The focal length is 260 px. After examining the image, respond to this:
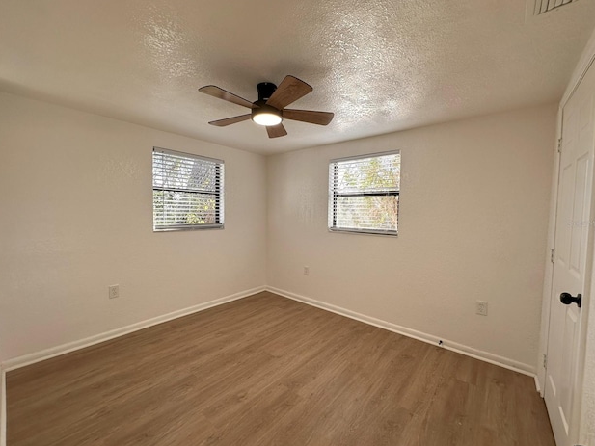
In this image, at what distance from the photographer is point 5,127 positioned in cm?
205

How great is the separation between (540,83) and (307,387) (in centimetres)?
274

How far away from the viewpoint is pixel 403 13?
1191mm

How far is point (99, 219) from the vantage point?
256 cm

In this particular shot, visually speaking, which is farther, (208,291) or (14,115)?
(208,291)

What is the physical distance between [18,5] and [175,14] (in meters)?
0.69

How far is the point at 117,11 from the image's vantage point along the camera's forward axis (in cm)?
120

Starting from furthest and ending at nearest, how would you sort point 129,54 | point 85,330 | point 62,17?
point 85,330 → point 129,54 → point 62,17

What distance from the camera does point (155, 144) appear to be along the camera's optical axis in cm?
293

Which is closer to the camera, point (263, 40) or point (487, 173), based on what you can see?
point (263, 40)

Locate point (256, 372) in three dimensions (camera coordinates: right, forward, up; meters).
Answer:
(-0.35, 2.14, -1.24)

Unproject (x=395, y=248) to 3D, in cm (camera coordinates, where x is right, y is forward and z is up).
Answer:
(111, 294, -28)

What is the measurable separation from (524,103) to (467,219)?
1.02 m

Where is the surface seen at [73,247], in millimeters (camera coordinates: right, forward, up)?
(-2120, 2418, -228)

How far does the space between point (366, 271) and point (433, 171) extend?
52.8 inches

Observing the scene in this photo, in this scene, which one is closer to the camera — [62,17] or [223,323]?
[62,17]

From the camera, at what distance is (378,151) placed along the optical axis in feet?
10.0

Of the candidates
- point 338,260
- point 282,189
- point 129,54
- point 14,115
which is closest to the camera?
point 129,54

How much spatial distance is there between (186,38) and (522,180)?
8.87 feet

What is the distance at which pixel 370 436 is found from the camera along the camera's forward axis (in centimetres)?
156

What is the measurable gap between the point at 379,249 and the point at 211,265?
224 cm

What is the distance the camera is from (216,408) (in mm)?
1737

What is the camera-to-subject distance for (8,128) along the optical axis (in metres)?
2.06
